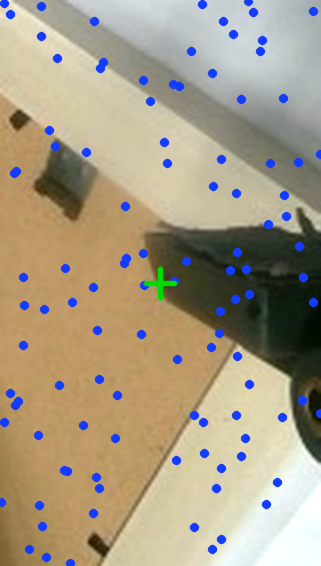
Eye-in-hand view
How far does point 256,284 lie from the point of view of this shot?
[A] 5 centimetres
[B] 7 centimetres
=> [B]
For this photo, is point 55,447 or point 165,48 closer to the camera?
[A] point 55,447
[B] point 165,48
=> [B]
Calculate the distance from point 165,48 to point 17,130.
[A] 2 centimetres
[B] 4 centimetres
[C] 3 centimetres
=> [B]
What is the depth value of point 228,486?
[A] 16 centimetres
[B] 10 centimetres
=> [A]
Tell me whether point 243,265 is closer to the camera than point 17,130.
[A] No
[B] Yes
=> [B]
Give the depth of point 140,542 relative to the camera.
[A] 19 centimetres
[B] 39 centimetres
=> [A]
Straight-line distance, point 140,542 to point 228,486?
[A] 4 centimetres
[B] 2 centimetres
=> [A]
